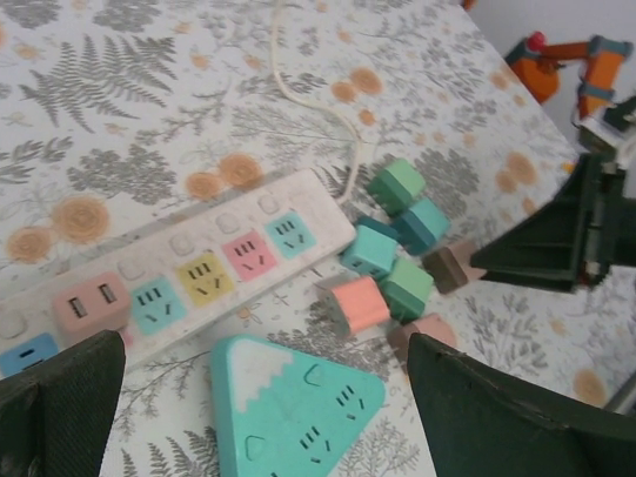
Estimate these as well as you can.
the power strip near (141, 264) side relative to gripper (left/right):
left
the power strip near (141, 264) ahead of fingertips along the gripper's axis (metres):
0.137
